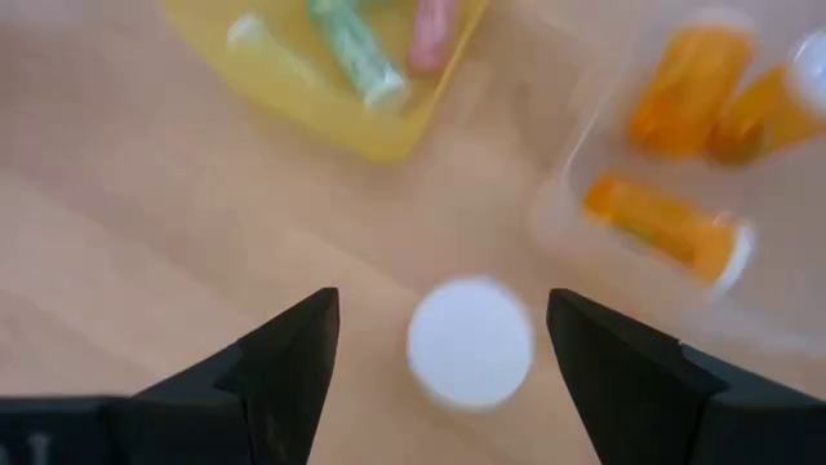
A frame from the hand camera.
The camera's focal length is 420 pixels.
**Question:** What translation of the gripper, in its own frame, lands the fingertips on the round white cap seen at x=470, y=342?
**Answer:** 9 mm right, 33 mm down and 29 mm forward

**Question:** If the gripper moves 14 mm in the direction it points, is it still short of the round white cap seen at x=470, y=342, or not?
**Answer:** yes

